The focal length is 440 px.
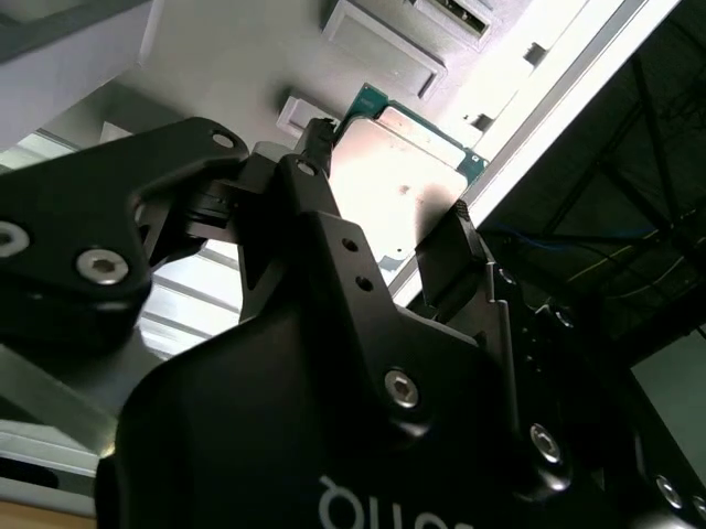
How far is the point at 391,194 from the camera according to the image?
14.4 cm

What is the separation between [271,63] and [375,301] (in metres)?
0.169

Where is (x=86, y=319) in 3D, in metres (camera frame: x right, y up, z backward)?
(-0.036, -0.008, -0.059)

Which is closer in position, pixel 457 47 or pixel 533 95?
pixel 457 47

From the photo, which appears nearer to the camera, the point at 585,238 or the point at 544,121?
the point at 544,121

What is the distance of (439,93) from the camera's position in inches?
8.62

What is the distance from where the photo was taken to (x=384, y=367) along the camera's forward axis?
0.068 m

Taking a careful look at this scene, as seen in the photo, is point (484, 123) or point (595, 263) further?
point (595, 263)

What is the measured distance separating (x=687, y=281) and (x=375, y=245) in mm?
1622

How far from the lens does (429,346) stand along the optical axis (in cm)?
9.1

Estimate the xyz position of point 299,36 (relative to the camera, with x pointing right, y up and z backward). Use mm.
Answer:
(-24, 105, -201)

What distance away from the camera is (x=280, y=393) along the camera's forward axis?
66mm

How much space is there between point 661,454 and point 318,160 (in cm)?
10.8

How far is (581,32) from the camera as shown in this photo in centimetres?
20.6

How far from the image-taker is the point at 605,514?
0.079 metres

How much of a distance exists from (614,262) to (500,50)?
1.328 m

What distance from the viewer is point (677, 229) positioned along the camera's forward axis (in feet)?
2.821

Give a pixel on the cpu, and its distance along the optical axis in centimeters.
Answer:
(414, 154), 13.6 centimeters
